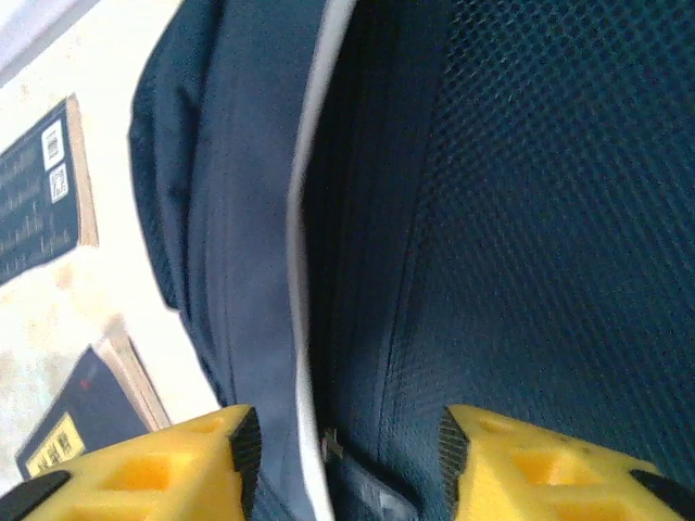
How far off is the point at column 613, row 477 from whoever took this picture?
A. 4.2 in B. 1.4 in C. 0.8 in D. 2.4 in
D

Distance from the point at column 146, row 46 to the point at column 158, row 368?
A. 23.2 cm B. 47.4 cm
A

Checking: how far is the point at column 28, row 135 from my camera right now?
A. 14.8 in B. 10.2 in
A

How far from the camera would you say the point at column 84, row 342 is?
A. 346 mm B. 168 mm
A

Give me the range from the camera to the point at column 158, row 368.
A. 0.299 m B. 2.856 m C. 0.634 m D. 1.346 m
A

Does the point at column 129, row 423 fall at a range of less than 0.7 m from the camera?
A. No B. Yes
B

